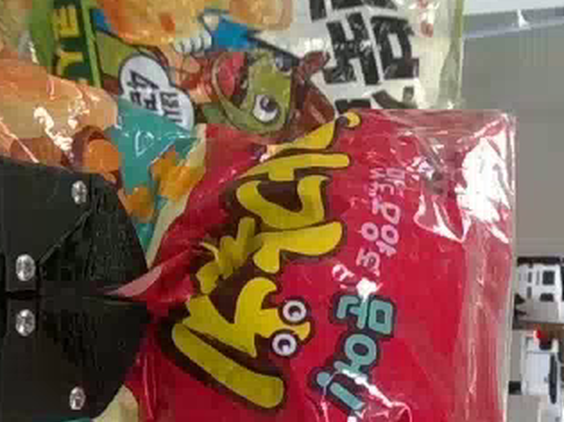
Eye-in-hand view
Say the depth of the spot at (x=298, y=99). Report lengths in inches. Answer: 14.5 in.
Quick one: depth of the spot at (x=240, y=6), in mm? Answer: 379 mm.
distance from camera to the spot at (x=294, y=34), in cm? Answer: 37.7 cm.
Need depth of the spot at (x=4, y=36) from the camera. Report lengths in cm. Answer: 40.9 cm.
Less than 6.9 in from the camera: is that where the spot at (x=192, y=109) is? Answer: Nope.
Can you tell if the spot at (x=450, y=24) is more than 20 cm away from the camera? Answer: Yep.
